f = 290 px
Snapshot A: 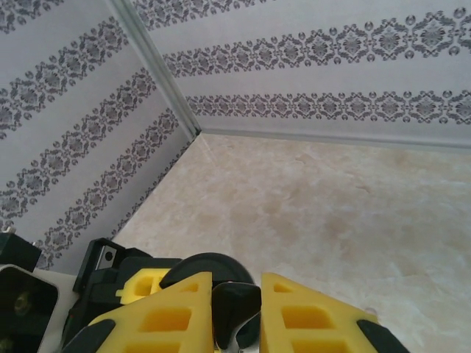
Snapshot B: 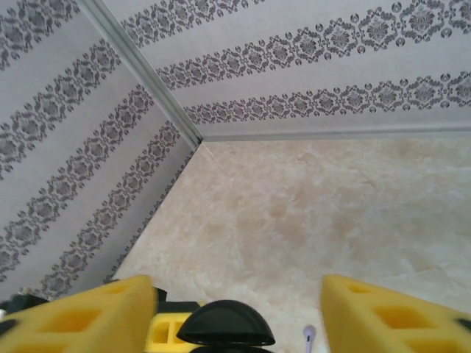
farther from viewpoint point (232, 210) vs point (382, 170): point (232, 210)
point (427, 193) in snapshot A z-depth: 49 centimeters
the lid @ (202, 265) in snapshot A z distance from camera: 13 centimeters
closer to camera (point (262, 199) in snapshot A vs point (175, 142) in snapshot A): point (262, 199) in snapshot A
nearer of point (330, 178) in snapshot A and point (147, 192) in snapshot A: point (330, 178) in snapshot A
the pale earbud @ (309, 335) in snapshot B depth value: 41 centimeters
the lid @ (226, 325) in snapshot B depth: 13 centimeters
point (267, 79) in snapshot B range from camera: 64 centimeters
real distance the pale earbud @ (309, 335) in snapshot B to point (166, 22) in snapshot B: 67 centimeters
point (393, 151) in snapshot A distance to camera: 57 centimeters
